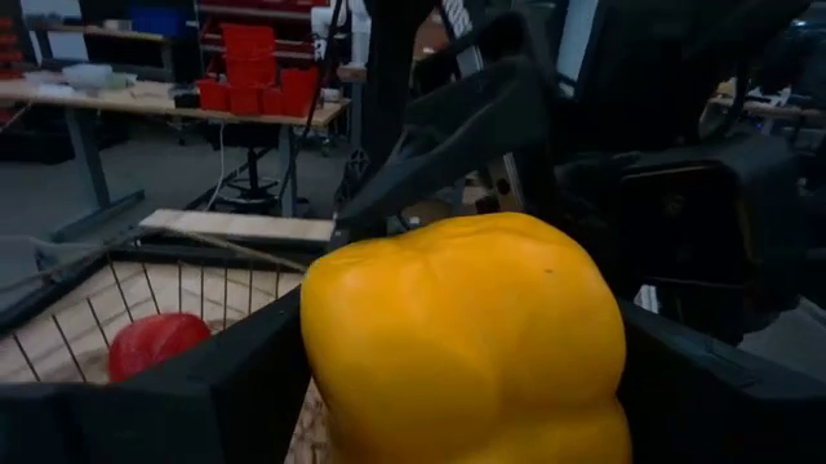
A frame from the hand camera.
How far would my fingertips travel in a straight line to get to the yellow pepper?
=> around 38 millimetres
